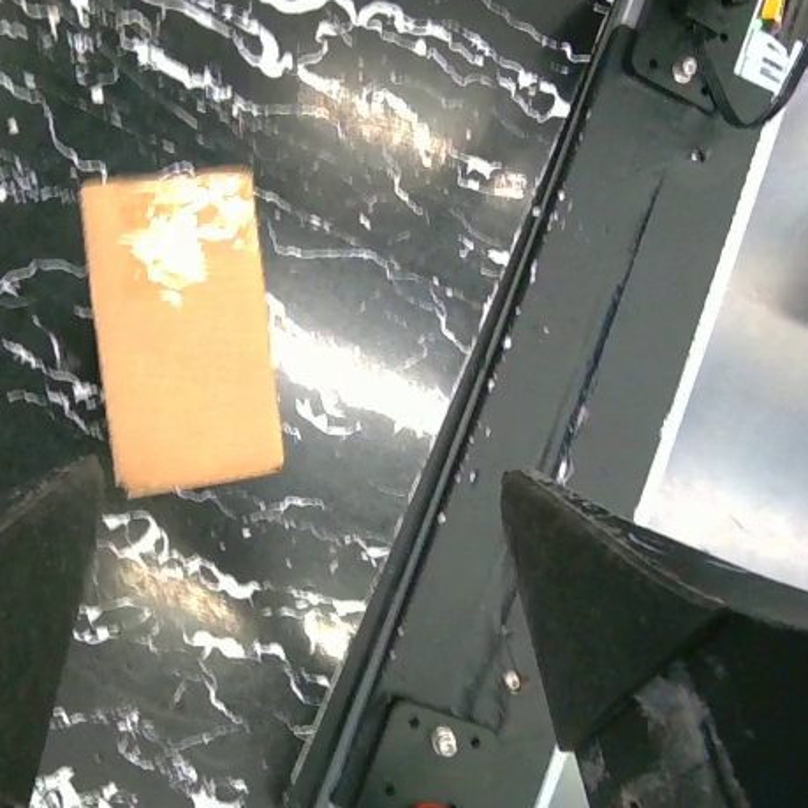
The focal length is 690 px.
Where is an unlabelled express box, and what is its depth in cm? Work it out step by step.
Position in the image: (180, 331)
Opposite edges: (164, 174), (201, 486)
Size in the image = sqrt((201 - 164)^2 + (486 - 174)^2) = 314 px
True size: about 9.4 cm
Distance = focal length * true size / size in the image = 690 * 9.4 / 314 = 20.7 cm
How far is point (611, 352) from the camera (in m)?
0.429
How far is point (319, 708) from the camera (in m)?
0.394
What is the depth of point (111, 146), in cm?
38.1
